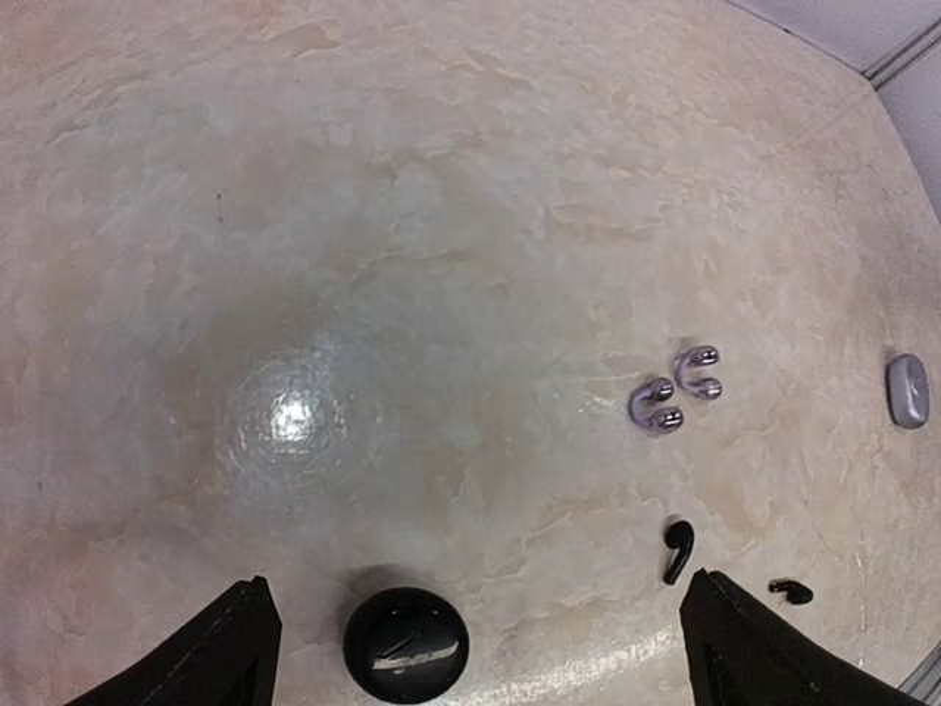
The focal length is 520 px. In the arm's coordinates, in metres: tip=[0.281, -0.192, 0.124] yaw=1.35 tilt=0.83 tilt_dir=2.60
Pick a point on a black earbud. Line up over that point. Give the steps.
Black earbud: pixel (678, 536)
Going straight down, the gripper lands at: (387, 565)
Gap right in the image ~ 0.143 m
Gap up in the image ~ 0.004 m
Image right, in the arm's axes = (cos(yaw), sin(yaw)) = (cos(1.35), sin(1.35)) = (0.219, 0.976)
Image up, in the arm's axes = (-sin(yaw), cos(yaw)) = (-0.976, 0.219)
Move = gap right * image right + gap up * image up = 0.143 * (0.219, 0.976) + 0.004 * (-0.976, 0.219) = (0.027, 0.140) m
Target = tip + move = (0.281, -0.192) + (0.027, 0.140) = (0.308, -0.052) m
Distance to move = sqrt(0.027**2 + 0.140**2) = 0.143 m
Lined up to begin with (within 0.02 m)? 0.143 >= 0.02, so no
